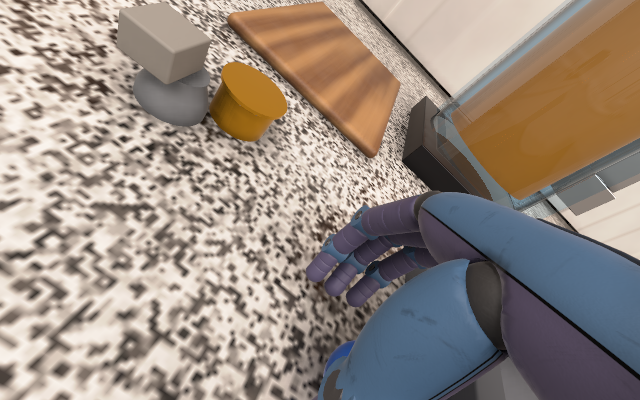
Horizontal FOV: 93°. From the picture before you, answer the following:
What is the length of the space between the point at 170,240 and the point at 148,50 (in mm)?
115

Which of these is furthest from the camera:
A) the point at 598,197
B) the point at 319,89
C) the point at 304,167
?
the point at 598,197

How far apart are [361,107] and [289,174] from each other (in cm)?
20.7

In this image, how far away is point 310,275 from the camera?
0.665 feet

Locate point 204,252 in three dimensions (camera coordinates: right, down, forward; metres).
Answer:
(-0.071, 0.032, 0.186)

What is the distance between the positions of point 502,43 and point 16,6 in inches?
40.54

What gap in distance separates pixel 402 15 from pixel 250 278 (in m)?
0.965

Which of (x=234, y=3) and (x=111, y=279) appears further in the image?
(x=234, y=3)

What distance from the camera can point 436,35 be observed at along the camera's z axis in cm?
90.1

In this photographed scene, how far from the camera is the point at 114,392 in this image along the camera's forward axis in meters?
0.127

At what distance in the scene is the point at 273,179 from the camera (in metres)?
0.261

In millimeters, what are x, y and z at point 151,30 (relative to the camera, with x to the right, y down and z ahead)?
(-98, -99, 178)

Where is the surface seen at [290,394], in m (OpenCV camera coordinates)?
(-0.017, 0.110, 0.172)

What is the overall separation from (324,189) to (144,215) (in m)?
0.164

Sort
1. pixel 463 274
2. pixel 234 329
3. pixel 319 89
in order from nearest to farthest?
1. pixel 463 274
2. pixel 234 329
3. pixel 319 89

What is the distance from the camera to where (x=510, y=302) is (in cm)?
6.9

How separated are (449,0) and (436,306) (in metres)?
1.019

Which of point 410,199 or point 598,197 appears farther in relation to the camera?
point 598,197

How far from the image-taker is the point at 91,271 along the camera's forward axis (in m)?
0.145

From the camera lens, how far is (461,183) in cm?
45.8

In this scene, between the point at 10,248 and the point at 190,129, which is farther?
the point at 190,129

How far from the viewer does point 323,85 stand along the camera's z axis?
39.0cm

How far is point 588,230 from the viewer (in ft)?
3.567
